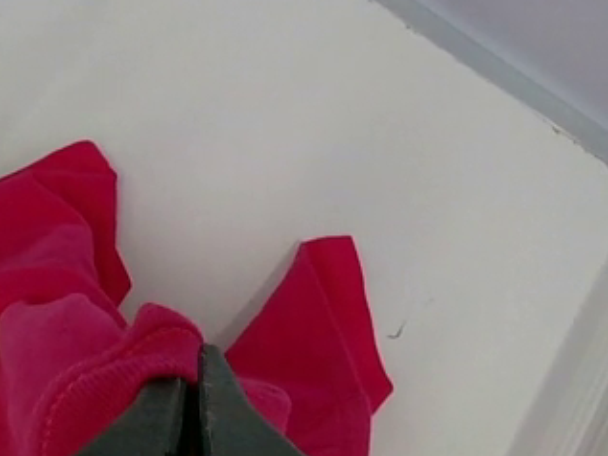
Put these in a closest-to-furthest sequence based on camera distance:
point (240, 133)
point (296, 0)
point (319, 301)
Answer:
point (319, 301)
point (240, 133)
point (296, 0)

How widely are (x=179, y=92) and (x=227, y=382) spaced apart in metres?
0.411

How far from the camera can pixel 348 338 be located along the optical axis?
18.77 inches

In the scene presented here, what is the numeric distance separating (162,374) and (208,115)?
0.400 metres

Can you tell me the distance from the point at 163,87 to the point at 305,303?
0.175 metres

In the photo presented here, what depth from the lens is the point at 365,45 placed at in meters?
0.555

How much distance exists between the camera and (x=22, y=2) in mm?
496

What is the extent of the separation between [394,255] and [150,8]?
238mm

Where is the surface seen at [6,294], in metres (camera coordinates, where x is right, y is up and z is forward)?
(-0.145, -0.032, 0.350)

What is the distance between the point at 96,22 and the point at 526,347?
363mm

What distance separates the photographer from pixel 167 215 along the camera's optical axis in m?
0.479

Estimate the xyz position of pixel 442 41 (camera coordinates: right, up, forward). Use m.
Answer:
(0.099, 0.137, 0.576)

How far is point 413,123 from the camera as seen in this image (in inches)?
21.51

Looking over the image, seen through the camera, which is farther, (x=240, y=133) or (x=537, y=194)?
(x=537, y=194)

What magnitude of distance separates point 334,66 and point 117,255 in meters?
0.208

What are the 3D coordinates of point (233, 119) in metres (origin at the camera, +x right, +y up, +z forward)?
(-0.049, 0.073, 0.511)

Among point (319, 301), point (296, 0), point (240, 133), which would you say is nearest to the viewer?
point (319, 301)

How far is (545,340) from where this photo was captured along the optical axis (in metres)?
0.523

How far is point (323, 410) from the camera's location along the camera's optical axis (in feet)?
1.440

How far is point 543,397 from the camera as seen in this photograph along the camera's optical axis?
0.511m

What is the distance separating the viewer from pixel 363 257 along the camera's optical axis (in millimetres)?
506

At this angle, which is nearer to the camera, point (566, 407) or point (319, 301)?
point (319, 301)
